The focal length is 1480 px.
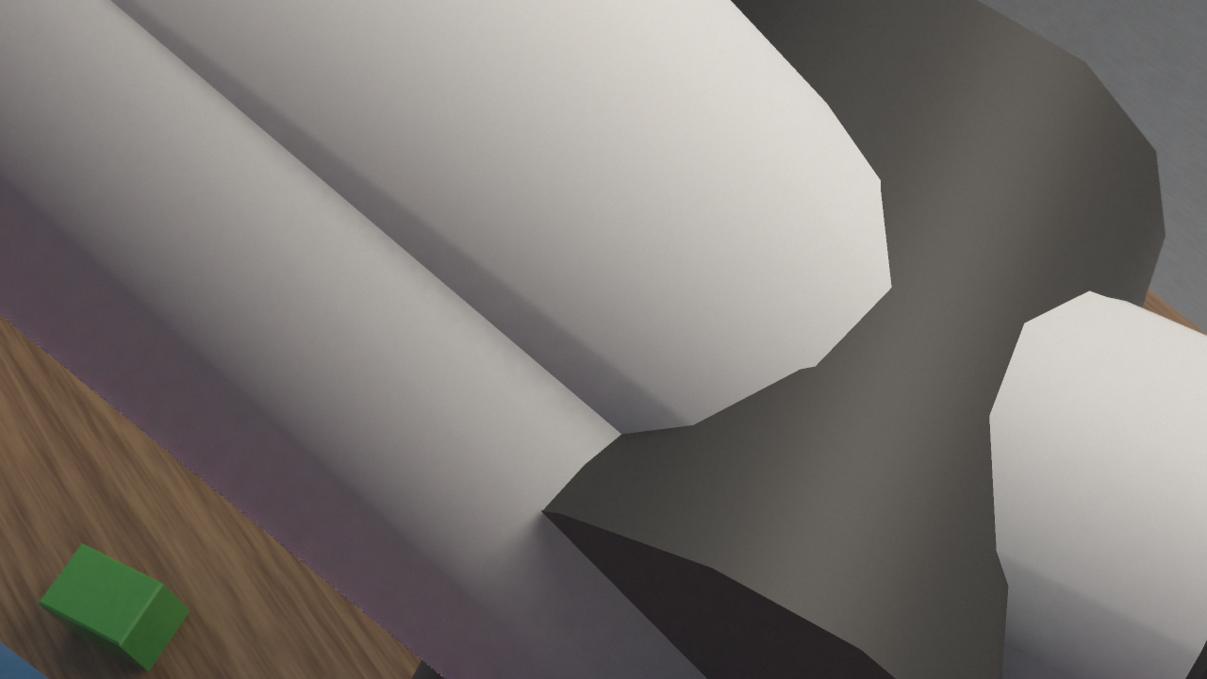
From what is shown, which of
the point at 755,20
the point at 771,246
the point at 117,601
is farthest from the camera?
the point at 117,601

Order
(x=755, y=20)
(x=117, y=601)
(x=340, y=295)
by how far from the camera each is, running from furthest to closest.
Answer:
(x=117, y=601) > (x=755, y=20) > (x=340, y=295)

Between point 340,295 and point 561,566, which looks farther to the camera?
point 561,566

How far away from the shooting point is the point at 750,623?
0.199 metres

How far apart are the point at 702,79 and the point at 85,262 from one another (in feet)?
0.253

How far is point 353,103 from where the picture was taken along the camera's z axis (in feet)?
0.523

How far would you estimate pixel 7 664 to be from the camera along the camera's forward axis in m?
0.432

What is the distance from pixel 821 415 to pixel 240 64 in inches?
3.57

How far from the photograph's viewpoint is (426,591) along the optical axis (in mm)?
207

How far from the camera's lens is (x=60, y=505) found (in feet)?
1.737

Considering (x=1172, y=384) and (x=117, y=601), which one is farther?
(x=117, y=601)

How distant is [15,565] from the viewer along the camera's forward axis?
1.702ft

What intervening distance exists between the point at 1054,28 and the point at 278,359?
5.621ft

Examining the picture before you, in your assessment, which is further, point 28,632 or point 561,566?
point 28,632

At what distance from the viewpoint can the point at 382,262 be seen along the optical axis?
0.172 metres

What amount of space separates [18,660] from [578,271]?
33.6 centimetres

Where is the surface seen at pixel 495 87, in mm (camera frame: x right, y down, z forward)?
(-12, -28, 165)

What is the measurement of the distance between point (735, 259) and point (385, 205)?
48 mm

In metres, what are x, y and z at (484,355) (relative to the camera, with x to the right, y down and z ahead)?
(-0.015, 0.002, 0.184)

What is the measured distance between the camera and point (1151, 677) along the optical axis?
20.3 centimetres

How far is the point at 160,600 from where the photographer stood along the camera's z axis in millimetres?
481

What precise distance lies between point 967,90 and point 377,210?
104mm

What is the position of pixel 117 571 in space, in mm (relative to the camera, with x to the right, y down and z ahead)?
(-159, 76, 484)
